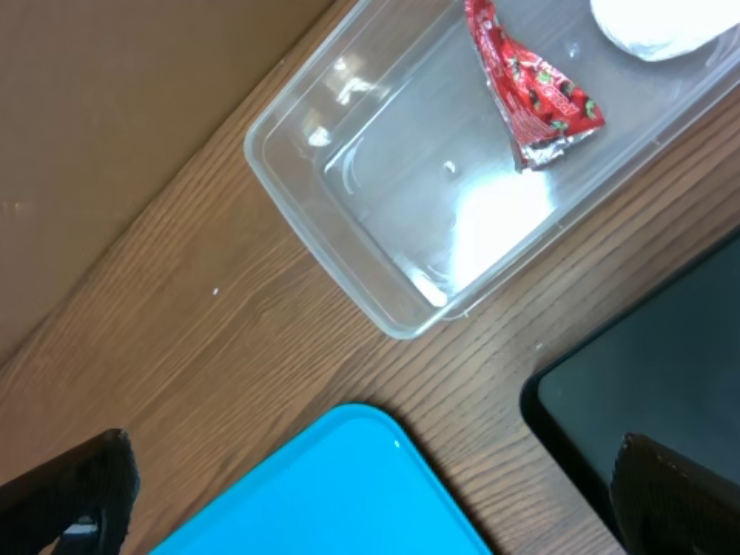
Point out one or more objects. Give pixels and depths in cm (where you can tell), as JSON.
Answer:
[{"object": "red wrapper", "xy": [531, 85], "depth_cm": 36.6}, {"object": "clear tub", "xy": [346, 232]}]

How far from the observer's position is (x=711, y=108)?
1.132 ft

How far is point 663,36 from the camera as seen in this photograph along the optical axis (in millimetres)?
327

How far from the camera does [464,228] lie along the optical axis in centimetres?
40.3

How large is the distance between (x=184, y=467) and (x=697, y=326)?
46.7 cm

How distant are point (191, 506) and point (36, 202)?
0.316 metres

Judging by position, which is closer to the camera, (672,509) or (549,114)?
(672,509)

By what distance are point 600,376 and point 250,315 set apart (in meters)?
0.304

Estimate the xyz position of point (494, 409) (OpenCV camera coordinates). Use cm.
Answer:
(9.8, 10.4, 39.4)

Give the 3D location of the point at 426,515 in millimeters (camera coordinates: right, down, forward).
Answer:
(46, 195, 409)

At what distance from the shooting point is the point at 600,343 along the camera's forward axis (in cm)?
36.7

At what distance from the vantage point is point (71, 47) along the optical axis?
1.064ft

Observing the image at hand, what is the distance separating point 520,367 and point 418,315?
0.088 metres

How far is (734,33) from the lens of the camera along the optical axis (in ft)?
1.067

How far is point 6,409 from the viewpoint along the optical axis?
1.921ft

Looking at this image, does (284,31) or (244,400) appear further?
(244,400)

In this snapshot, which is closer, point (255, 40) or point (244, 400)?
point (255, 40)

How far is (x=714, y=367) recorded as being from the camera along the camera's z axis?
34.2 cm
